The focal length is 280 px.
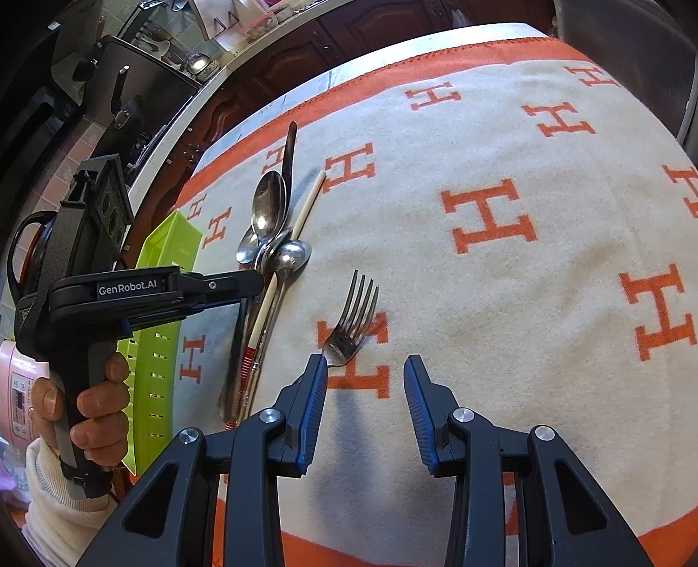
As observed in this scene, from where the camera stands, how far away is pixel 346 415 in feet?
0.445

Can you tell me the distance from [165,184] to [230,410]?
58.3 cm

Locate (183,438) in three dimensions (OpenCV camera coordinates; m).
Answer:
(-0.050, 0.045, 0.061)

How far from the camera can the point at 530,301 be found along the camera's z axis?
111 mm

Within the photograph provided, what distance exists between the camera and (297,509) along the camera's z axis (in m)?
0.124

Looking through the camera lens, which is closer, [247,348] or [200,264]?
[247,348]

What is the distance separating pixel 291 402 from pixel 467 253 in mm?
112

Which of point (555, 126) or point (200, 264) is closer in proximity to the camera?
point (555, 126)

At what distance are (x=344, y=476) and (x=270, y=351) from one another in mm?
95

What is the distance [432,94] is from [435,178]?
4.51 inches

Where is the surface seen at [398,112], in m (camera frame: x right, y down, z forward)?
(0.042, -0.155, 0.213)

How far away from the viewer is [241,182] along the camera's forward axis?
1.010ft

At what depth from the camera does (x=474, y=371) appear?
0.113 metres

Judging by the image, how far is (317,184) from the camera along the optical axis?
0.218 metres

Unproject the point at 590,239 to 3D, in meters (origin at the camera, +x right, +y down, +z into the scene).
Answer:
(0.124, -0.025, 0.102)

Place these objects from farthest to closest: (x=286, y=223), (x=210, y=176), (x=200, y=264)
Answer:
(x=210, y=176) > (x=200, y=264) > (x=286, y=223)

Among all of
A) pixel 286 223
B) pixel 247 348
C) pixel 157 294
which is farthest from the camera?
pixel 286 223

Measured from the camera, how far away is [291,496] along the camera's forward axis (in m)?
0.130

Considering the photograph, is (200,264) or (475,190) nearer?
(475,190)

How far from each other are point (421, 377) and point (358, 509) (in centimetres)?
8.6

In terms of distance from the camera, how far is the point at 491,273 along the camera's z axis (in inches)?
4.97

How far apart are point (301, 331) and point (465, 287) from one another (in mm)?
101

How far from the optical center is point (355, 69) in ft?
1.025
